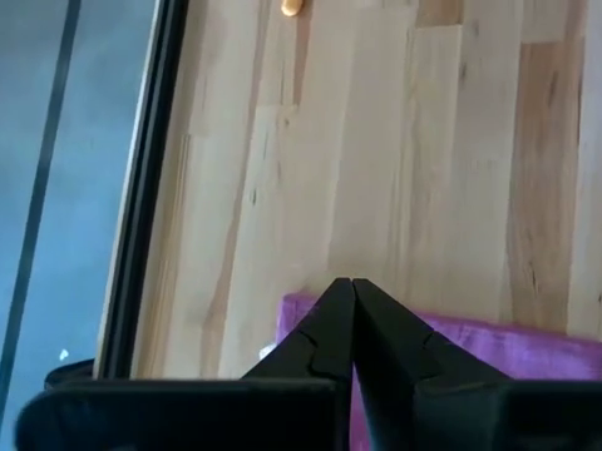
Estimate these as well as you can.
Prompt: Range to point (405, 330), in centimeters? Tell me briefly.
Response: Relative to the camera, point (405, 330) sits at a depth of 7 cm.

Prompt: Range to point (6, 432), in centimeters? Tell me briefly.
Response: Relative to the camera, point (6, 432) sits at a depth of 163 cm.

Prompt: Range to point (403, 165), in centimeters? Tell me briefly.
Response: Relative to the camera, point (403, 165) sits at a depth of 33 cm.

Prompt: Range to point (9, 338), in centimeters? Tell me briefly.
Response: Relative to the camera, point (9, 338) sits at a depth of 168 cm.

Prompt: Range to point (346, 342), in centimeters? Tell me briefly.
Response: Relative to the camera, point (346, 342) sits at a depth of 7 cm.

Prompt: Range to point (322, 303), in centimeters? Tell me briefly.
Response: Relative to the camera, point (322, 303) sits at a depth of 9 cm.

